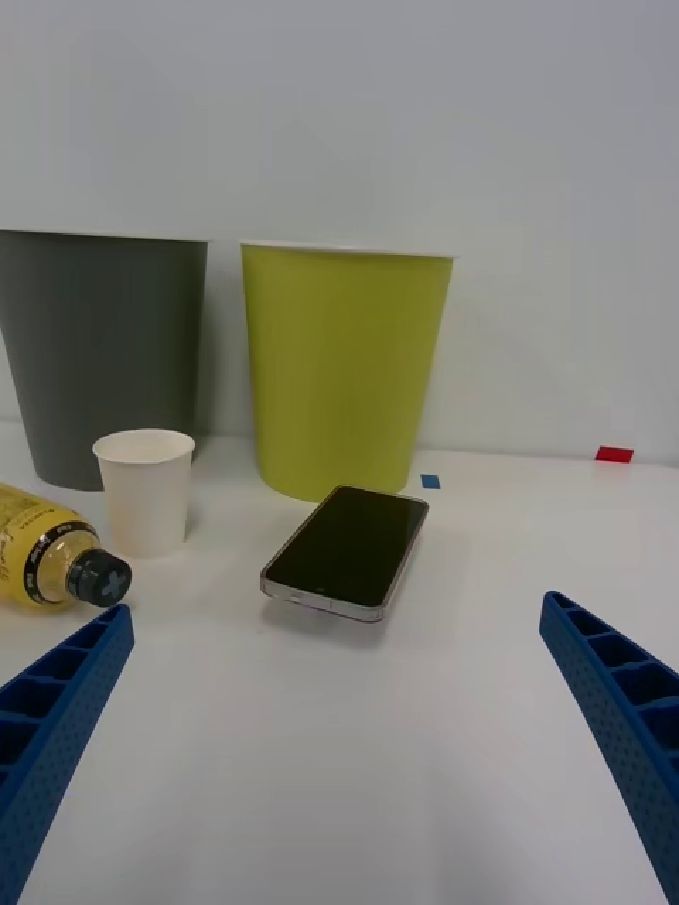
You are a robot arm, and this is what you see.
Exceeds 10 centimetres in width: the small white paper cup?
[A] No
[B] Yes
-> [A] No
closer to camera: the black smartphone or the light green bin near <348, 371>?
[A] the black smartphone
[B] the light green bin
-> [A] the black smartphone
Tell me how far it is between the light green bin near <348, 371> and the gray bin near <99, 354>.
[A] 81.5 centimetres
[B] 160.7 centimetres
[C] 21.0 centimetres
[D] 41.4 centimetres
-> [C] 21.0 centimetres
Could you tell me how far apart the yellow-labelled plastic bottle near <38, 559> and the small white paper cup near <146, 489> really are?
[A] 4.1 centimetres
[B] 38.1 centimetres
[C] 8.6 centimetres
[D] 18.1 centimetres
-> [C] 8.6 centimetres
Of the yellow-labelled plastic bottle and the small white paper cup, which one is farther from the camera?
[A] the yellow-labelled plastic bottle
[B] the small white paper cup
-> [B] the small white paper cup
